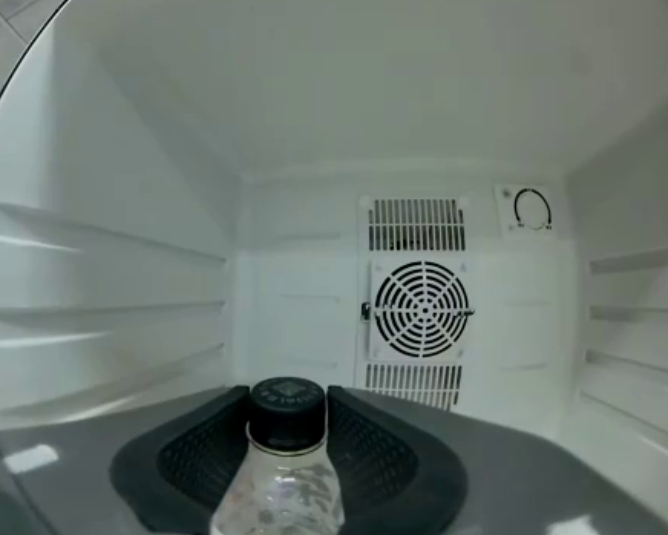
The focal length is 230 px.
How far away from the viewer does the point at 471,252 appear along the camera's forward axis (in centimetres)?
19.0

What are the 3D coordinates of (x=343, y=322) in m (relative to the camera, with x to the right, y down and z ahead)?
(0.009, 0.047, 0.197)

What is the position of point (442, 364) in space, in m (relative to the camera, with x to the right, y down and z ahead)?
(0.094, 0.080, 0.186)

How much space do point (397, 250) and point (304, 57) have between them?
0.156 m

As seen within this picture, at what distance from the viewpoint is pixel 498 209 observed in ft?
0.622

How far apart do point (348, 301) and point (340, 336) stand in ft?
0.102

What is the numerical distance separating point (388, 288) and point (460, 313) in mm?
65

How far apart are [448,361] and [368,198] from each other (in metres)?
0.154

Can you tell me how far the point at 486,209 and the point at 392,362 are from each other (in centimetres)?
15.5

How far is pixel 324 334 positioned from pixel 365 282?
0.057 metres

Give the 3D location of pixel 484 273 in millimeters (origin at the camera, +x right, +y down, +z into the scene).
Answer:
(130, 5, 188)

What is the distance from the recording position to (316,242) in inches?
7.93

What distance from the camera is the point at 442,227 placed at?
19.5cm

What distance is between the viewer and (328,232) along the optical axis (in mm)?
201

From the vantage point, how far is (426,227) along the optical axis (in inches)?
7.71

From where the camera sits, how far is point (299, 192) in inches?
8.08

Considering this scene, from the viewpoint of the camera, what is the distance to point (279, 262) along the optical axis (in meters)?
0.205

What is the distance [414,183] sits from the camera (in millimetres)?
199
